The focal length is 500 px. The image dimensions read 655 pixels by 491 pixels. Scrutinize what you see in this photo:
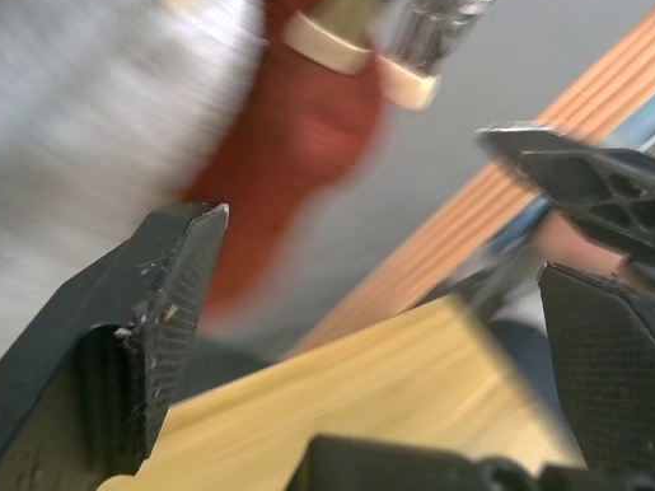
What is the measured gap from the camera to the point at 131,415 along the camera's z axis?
0.218 ft

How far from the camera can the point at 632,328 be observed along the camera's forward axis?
0.235 feet

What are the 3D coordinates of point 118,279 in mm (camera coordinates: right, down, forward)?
(-27, 4, 67)

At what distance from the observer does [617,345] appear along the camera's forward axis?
75 mm

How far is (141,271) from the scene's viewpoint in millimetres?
69

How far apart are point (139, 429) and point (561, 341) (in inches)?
2.85

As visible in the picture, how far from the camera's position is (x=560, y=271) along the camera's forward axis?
0.314 ft

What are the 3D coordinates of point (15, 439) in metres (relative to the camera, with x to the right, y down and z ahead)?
(-0.031, 0.019, 0.052)

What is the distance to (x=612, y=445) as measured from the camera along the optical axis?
74 mm

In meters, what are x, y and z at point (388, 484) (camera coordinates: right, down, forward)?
(0.005, 0.019, 0.041)

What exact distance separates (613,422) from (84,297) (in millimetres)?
77

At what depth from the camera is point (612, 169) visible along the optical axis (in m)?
0.115

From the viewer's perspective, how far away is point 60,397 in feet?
0.190

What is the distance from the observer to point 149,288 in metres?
0.066

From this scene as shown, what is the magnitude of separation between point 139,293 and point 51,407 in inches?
0.61
